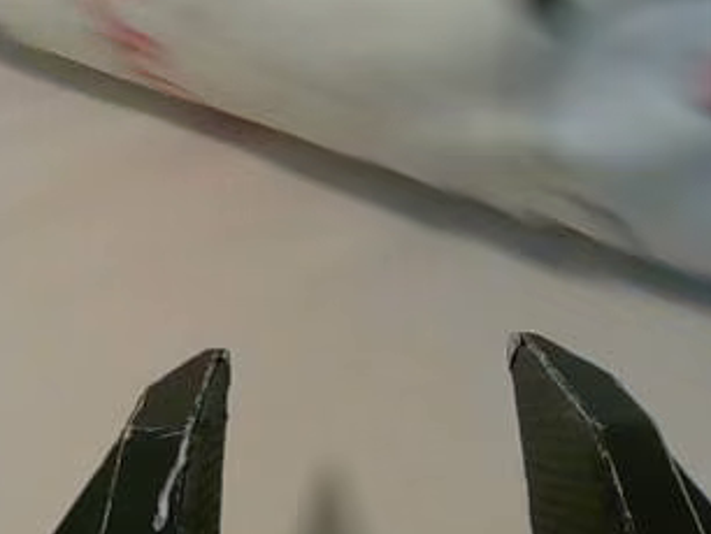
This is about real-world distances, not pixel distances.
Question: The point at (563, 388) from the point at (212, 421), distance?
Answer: 35 millimetres

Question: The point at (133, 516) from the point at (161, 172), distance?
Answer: 158 millimetres

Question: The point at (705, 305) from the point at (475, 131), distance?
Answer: 55 millimetres

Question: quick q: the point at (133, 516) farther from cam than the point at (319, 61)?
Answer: no

